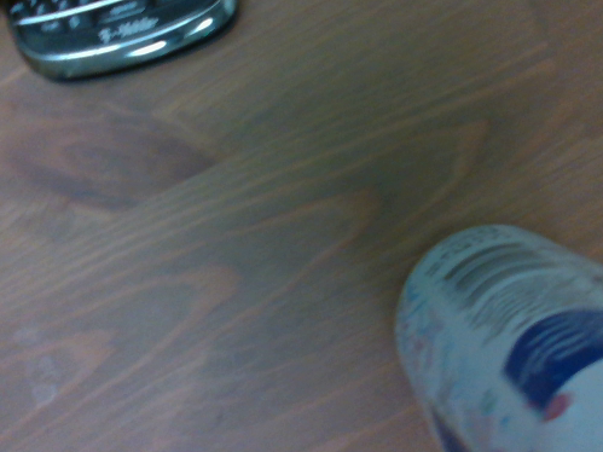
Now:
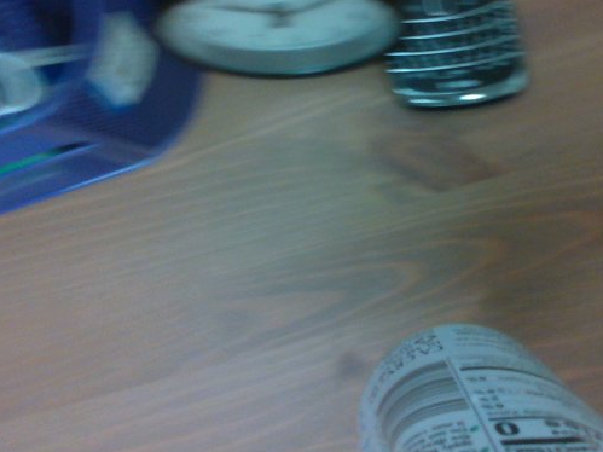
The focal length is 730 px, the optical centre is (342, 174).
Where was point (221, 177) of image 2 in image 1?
out of view
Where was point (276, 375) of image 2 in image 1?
out of view
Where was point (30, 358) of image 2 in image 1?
out of view
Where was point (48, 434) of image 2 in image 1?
out of view
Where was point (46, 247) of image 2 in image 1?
out of view
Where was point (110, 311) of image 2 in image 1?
out of view
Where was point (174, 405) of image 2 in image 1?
out of view
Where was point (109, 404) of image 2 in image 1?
out of view
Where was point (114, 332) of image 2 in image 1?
out of view
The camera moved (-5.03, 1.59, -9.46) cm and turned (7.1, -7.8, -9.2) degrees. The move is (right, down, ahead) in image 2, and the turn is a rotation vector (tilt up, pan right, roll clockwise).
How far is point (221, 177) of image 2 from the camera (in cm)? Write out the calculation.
Match in image 1: out of view, so can't triangulate
Depth by eye ≈ 31.4 cm
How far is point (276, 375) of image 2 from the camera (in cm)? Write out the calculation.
Match in image 1: out of view, so can't triangulate
Depth by eye ≈ 31.0 cm
